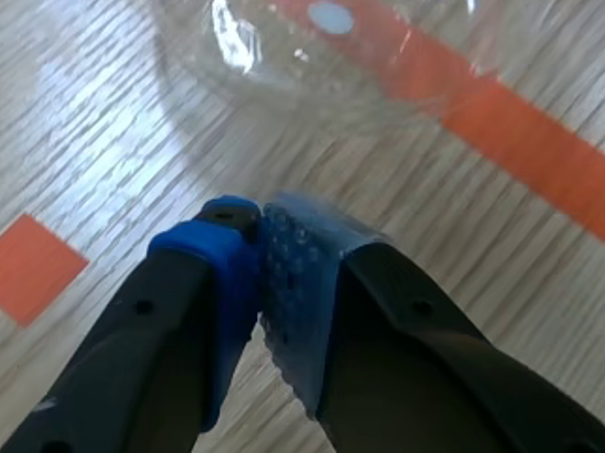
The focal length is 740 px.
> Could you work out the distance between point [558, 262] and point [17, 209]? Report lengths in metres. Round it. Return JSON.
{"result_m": 0.12}
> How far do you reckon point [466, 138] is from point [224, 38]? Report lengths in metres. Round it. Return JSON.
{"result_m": 0.06}
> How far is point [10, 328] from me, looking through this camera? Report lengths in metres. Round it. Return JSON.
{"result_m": 0.15}
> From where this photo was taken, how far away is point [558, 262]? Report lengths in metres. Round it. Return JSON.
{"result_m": 0.17}
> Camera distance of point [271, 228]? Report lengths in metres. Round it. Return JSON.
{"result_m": 0.12}
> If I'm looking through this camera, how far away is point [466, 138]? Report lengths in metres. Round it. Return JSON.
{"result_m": 0.18}
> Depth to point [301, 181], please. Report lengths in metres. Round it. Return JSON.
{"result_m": 0.17}
